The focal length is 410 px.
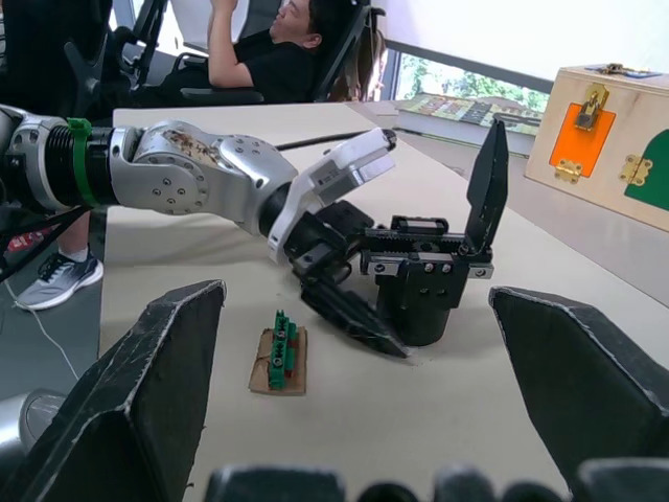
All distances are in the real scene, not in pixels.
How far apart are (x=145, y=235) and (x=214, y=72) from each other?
1.00 metres

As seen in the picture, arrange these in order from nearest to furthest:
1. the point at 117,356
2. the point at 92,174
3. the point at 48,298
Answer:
the point at 117,356 < the point at 92,174 < the point at 48,298

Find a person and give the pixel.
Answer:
(271,52)

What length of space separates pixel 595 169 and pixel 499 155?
12.96 inches

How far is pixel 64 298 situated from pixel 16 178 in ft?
3.97

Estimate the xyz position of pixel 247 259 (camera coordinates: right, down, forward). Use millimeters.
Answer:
(-69, 7, 322)

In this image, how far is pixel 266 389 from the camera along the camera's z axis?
223mm

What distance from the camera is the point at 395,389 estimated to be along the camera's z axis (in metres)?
0.23

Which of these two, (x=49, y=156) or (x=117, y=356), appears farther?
(x=49, y=156)

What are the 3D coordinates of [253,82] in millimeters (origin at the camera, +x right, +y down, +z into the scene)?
(-242, -498, 1205)

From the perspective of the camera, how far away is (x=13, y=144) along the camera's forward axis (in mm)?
260

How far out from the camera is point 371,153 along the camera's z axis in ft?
0.76

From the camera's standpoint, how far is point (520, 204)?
17.61 inches

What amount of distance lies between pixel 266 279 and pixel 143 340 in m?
0.23

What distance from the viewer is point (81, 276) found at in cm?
132.3

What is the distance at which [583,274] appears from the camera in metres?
0.34

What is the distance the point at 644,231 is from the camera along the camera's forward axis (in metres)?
0.41

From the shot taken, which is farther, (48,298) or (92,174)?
(48,298)
